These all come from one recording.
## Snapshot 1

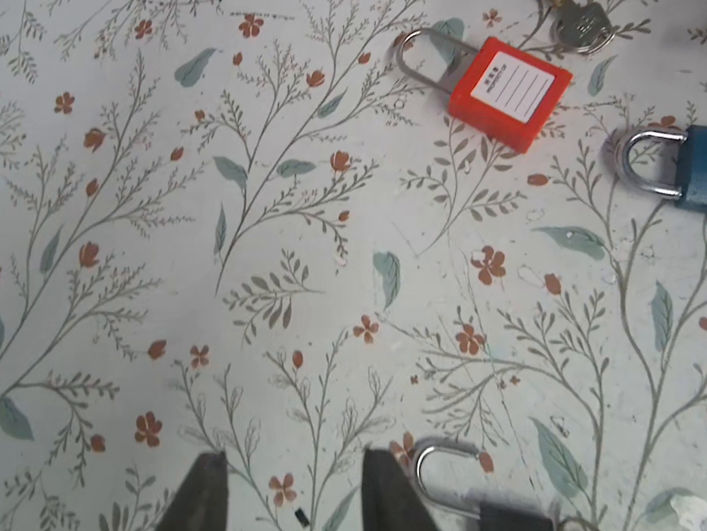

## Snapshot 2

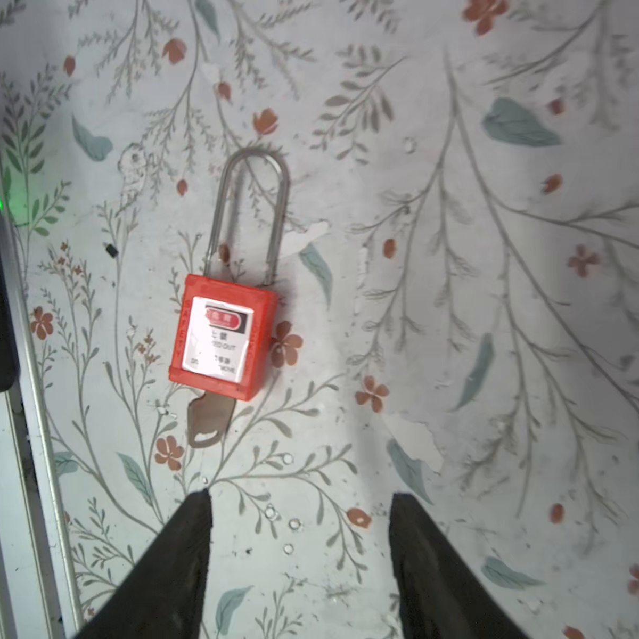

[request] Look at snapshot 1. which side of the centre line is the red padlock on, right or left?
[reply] right
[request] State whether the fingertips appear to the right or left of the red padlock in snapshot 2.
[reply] right
